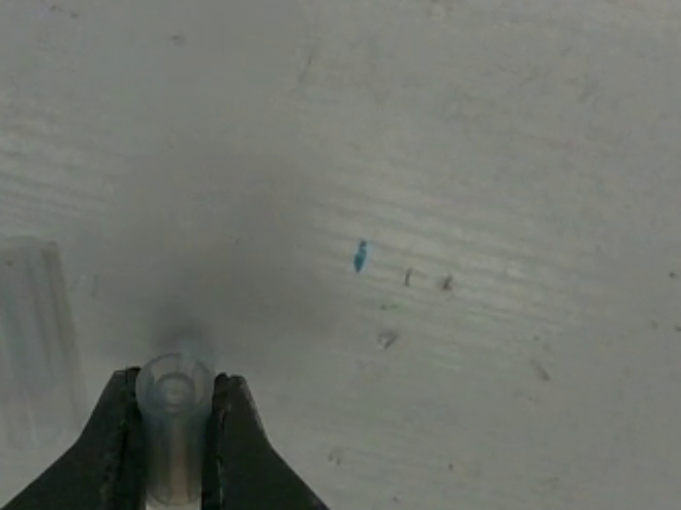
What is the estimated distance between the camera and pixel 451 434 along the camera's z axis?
0.581ft

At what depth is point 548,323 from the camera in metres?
0.169

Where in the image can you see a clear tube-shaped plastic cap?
(25, 336)

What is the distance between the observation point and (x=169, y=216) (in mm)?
150

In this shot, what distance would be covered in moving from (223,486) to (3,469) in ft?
0.324

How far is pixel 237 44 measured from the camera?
0.456 ft

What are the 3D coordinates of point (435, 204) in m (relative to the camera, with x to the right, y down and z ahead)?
(0.017, -0.010, 0.156)

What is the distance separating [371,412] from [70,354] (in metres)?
0.064

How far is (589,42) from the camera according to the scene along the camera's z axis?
14.7cm

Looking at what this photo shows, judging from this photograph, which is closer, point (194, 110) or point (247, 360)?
point (194, 110)

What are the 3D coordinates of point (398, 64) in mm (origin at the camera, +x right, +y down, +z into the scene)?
(10, -34, 144)

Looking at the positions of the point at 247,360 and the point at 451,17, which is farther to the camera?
the point at 247,360

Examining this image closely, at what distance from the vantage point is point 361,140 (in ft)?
0.488

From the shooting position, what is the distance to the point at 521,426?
0.585 feet

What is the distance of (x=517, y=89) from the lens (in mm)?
149

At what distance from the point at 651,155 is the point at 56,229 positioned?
11.3 centimetres

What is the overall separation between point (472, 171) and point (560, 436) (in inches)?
2.58
